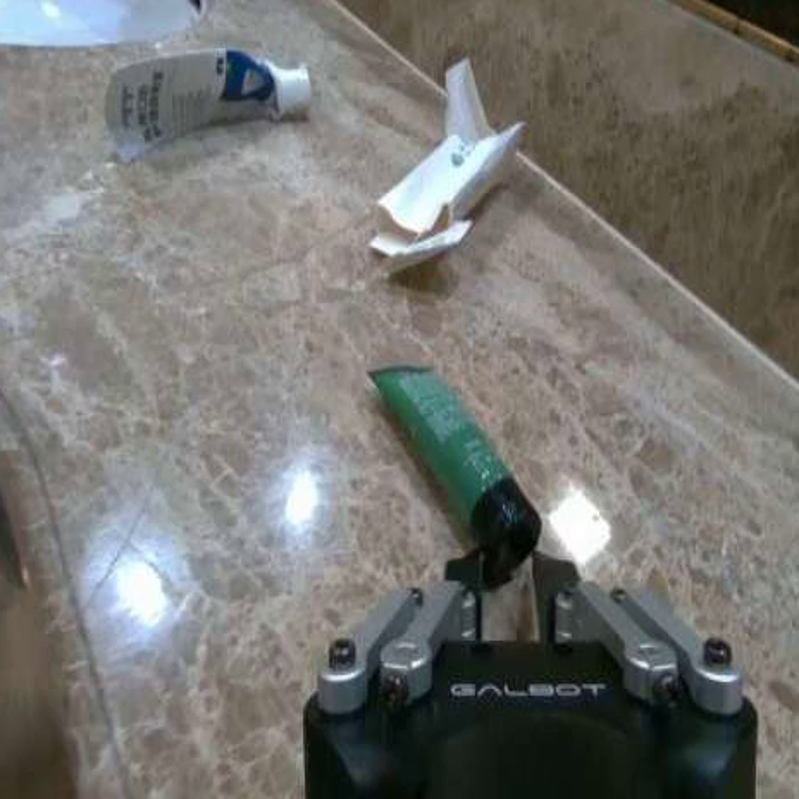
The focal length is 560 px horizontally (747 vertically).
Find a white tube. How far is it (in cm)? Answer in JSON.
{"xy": [193, 93], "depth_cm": 38.6}
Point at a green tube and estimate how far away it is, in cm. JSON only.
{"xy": [441, 433], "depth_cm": 24.3}
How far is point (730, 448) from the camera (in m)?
0.307
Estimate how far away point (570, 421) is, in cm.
29.5
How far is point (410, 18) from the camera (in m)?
0.559
